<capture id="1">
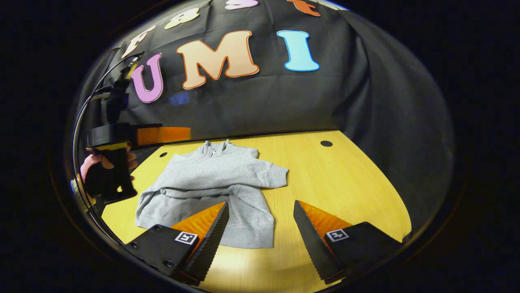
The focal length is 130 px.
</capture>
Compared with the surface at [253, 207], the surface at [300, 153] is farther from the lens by 17.8 centimeters.
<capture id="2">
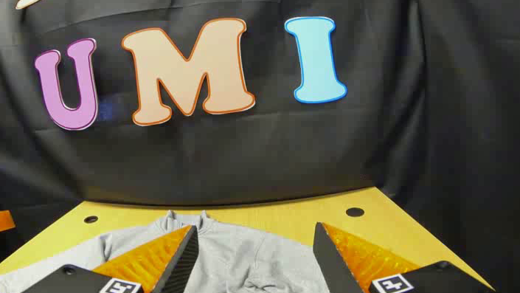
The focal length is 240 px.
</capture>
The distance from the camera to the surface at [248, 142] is 69.7 centimeters.
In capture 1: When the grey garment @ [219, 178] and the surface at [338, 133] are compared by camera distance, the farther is the surface at [338, 133].
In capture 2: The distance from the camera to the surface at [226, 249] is 48.7 centimeters.
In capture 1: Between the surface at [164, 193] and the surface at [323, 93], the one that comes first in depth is the surface at [164, 193].
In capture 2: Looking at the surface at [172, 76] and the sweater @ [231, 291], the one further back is the surface at [172, 76].
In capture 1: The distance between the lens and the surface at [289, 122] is 60.0 centimeters.
